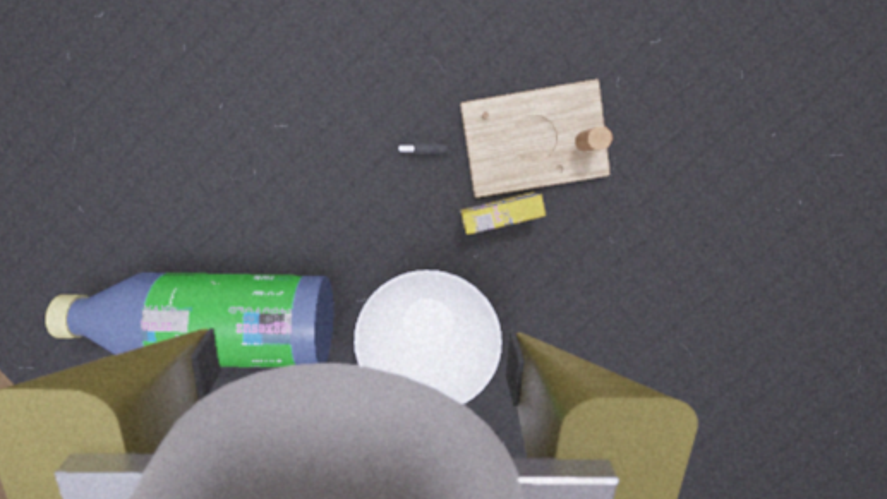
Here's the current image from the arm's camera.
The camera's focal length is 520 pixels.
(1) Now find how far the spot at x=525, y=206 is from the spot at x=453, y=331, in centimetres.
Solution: 11 centimeters
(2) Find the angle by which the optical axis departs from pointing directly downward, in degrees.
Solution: 9 deg
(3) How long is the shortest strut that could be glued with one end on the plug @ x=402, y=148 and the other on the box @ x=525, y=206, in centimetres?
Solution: 4 centimeters
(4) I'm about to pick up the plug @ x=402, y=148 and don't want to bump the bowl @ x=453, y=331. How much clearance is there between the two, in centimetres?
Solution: 8 centimeters
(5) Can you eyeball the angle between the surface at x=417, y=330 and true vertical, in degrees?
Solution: 89 deg
